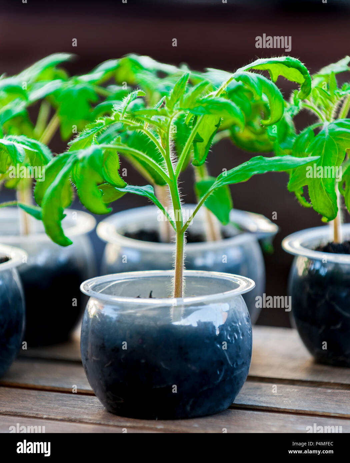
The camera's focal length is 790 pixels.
the small black pot at (167, 343) breadth = 77 mm
the transparent pot rim at (143, 215) overall length = 112 mm
camera range to the green leaf at (259, 168) = 344 mm
depth at the small black pot at (167, 343) = 352 mm
